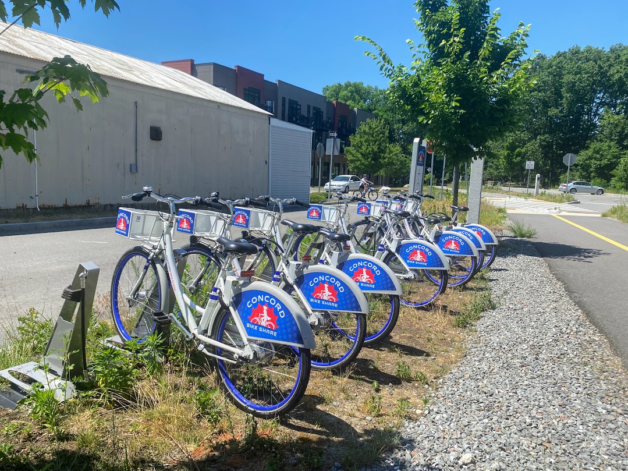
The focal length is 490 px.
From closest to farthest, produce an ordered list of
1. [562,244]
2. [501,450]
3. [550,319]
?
[501,450] → [550,319] → [562,244]

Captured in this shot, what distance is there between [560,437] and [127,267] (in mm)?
3458

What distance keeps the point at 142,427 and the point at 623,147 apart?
73.7 meters

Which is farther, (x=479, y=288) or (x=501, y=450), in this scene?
(x=479, y=288)

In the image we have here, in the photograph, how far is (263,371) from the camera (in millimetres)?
3352

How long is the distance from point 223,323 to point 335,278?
3.37 ft

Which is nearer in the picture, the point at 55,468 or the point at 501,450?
the point at 55,468

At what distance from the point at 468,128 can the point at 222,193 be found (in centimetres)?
1250

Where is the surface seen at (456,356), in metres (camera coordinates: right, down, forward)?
(1.30, 1.10, 4.44)

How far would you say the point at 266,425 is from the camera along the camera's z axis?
2916mm

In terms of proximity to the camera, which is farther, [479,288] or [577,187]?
[577,187]

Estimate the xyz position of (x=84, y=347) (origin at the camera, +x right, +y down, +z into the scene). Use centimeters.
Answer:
(-143, 70, 303)

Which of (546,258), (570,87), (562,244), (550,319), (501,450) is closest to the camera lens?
(501,450)

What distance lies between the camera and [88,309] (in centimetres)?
311

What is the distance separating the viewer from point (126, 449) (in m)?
2.42

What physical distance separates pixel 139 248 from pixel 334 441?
2197 mm

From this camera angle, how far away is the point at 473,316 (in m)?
5.68

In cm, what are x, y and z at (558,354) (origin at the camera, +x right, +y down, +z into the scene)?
(225, 110, 448)

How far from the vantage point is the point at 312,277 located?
3932 mm

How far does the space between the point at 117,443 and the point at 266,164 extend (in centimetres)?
2117

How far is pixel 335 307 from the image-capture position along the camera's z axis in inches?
151

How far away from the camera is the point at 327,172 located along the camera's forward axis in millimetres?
55938

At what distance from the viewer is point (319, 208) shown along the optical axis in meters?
5.94
